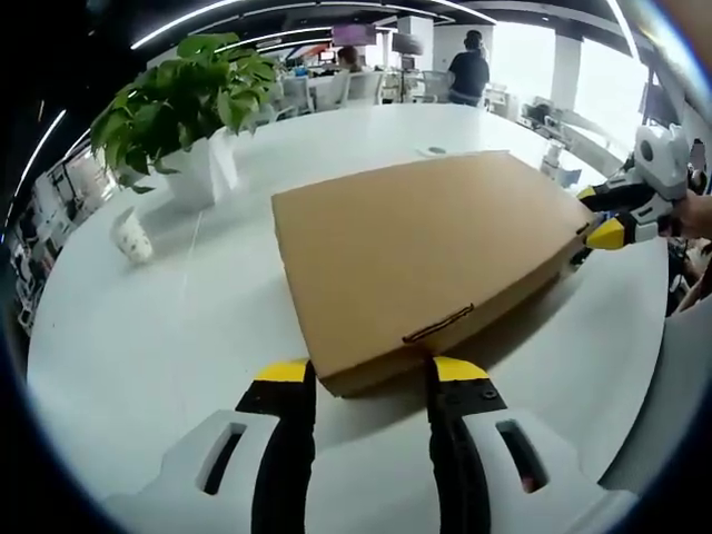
Looking at this photo, what's the depth of the flat brown cardboard shoe box near (427, 250) (m)? Leave out the unit.
0.133
how about the point at (403, 332), is it farther than 0.2 meters from the camera
nope
For this image, determine the depth of the point at (312, 104). [m] Leave out the unit.
2.400
